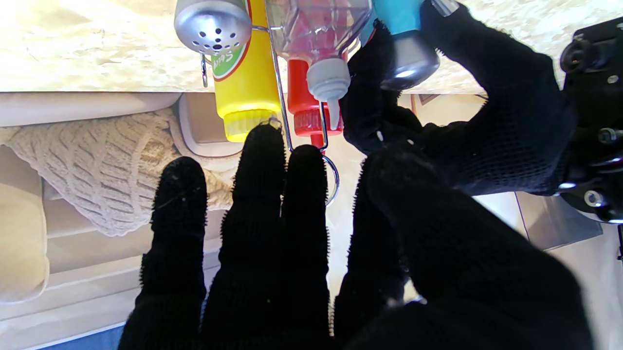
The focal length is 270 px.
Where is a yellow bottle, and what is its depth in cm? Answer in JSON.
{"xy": [245, 81], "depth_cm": 17.0}
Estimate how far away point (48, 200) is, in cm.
31.5
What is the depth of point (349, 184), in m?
0.543
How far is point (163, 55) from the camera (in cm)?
31.8
